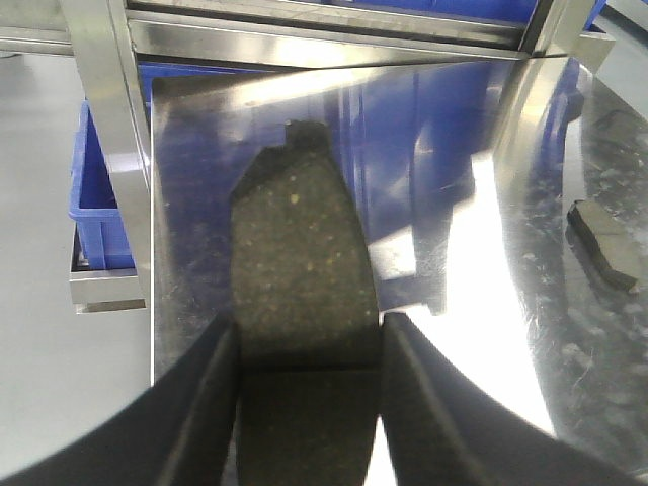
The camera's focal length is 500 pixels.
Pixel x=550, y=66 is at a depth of 28.5 inches.
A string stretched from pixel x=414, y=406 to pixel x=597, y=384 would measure 13.7 inches.
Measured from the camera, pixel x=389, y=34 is 27.8 inches away.
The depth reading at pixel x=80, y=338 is 47.1 inches.
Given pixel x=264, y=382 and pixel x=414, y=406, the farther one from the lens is pixel x=264, y=382.
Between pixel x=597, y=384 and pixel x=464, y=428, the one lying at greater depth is pixel x=597, y=384.
